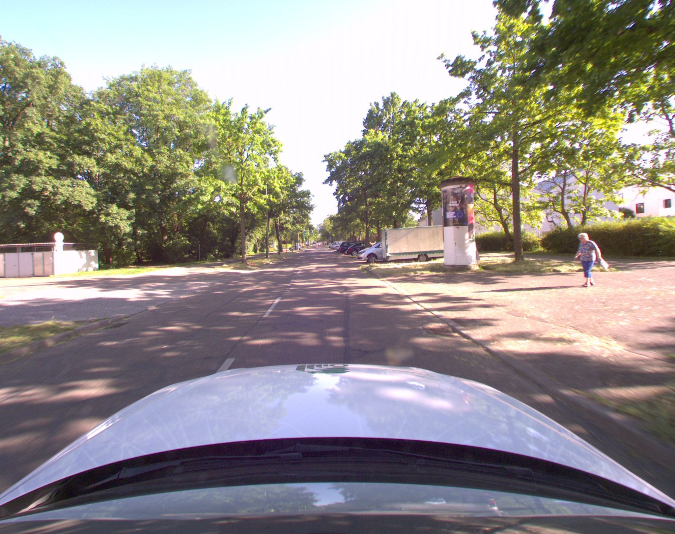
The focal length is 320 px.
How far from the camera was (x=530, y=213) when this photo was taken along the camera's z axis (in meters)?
28.0

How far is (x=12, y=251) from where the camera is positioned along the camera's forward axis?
2479 centimetres

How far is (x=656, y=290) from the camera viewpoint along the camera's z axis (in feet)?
28.6

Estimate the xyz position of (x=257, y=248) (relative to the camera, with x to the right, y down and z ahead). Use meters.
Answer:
(-16.61, -3.71, 64.63)

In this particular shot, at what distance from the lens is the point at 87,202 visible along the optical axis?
20650 millimetres

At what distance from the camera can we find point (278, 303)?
8.71 meters

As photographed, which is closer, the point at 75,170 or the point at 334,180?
the point at 75,170

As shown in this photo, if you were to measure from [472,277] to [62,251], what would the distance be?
992 inches

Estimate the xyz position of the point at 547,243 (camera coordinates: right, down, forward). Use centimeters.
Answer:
(1558, -180, 2483)

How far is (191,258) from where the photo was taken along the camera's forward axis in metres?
35.3

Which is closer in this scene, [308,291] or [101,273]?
[308,291]

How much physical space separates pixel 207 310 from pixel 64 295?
719 centimetres

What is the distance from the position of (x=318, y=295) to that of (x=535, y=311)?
542cm

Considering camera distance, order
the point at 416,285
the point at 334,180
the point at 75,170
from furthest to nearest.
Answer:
1. the point at 334,180
2. the point at 75,170
3. the point at 416,285

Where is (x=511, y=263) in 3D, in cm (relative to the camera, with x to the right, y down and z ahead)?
(814, -23, 1561)

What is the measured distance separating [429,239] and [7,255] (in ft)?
91.8

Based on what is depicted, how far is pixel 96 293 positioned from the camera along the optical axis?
1171 cm

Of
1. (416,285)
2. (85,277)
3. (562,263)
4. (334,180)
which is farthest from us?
(334,180)

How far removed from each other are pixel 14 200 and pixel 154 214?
8.81 m

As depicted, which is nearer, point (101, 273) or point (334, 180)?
point (101, 273)

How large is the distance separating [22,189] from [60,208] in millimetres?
5431

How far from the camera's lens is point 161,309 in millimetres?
8868

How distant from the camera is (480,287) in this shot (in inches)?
415
